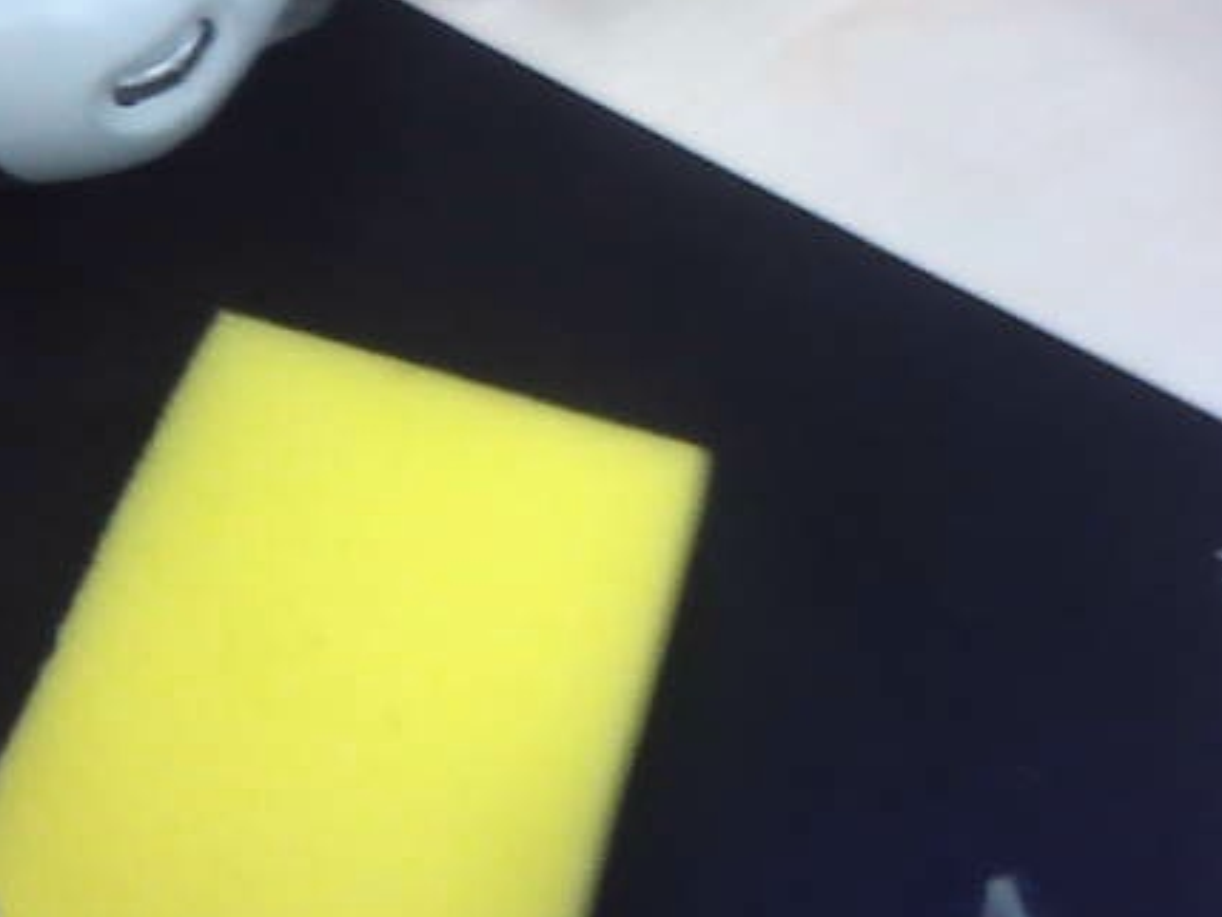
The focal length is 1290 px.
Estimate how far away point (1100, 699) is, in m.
0.189
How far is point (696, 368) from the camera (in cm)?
20.9
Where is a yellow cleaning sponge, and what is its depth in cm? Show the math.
Location: (289, 821)
Opposite edges: (46, 669), (607, 822)
Span in the image = sqrt((607 - 46)^2 + (822 - 669)^2) = 581 px
Physical span: about 6.5 cm
Depth = focal length * physical span / span in the image = 1290 * 6.5 / 581 = 14.4 cm
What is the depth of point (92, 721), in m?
0.143
